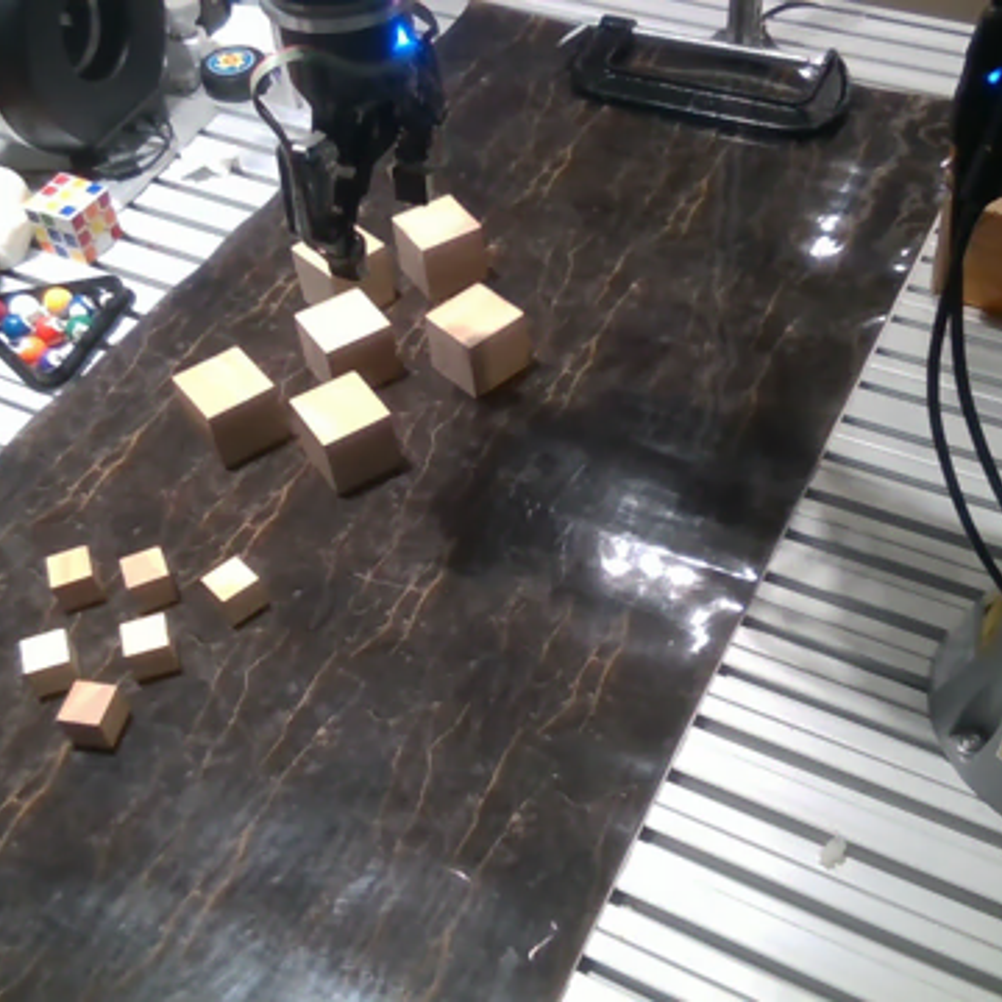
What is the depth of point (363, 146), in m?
0.760
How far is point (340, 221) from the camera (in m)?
0.771
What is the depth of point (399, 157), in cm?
84.7
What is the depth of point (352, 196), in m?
0.771
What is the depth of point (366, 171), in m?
0.769
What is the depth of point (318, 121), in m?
0.743
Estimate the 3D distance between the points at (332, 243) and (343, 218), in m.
0.020
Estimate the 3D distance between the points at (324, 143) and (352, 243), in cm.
6.9
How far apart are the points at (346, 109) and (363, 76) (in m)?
0.029
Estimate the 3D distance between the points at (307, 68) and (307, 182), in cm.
6.2
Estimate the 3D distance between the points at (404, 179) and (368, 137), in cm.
10.1
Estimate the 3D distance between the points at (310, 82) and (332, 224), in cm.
8.2
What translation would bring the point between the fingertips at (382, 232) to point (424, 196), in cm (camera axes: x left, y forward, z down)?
-2.6, 1.9, -2.8
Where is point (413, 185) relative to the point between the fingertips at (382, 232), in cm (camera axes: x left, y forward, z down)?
-1.8, 1.7, -3.5
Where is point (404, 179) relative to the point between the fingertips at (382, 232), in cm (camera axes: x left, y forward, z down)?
-1.3, 1.7, -3.9
